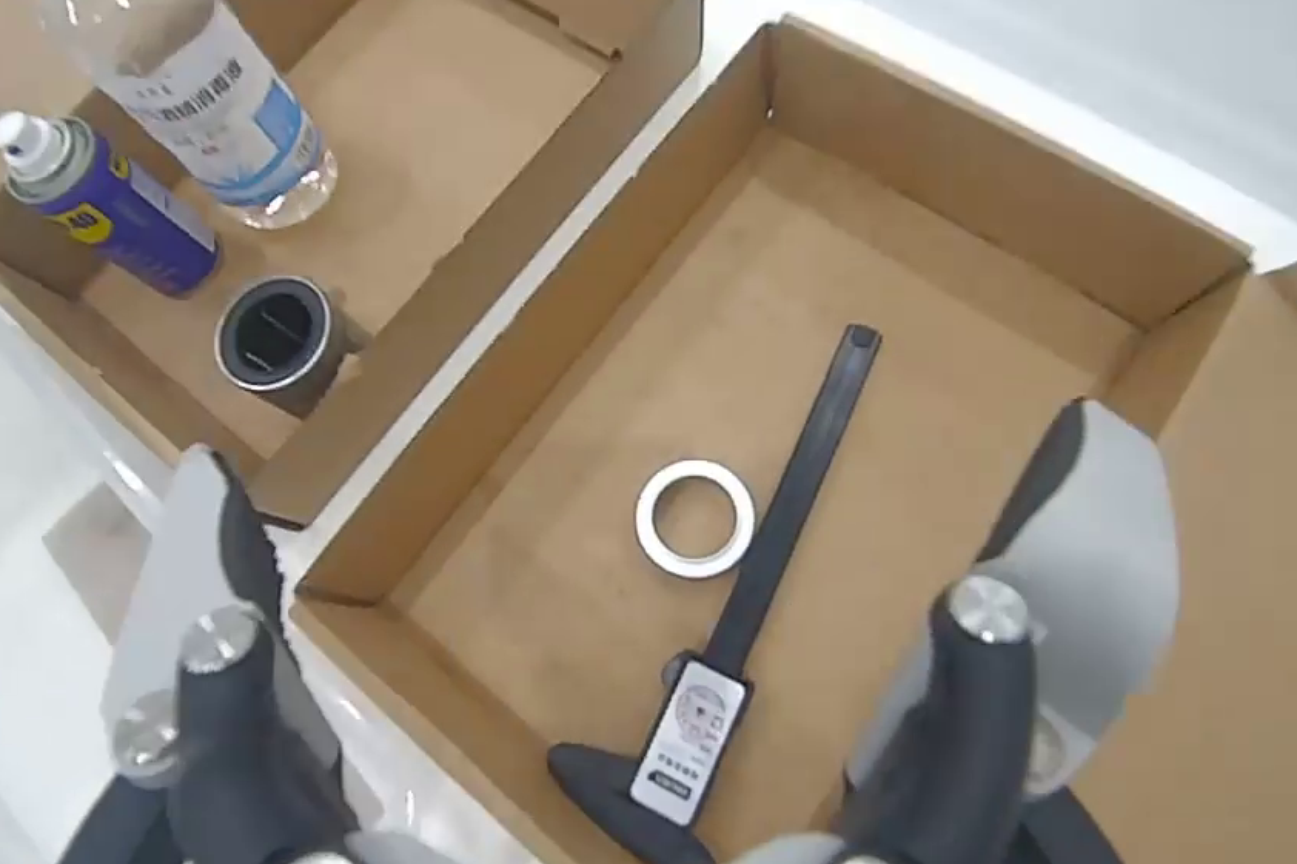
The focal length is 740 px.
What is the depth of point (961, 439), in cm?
31.6
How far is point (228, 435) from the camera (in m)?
0.357
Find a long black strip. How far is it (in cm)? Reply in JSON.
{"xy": [763, 569], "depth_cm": 30.2}
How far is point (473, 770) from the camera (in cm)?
24.2
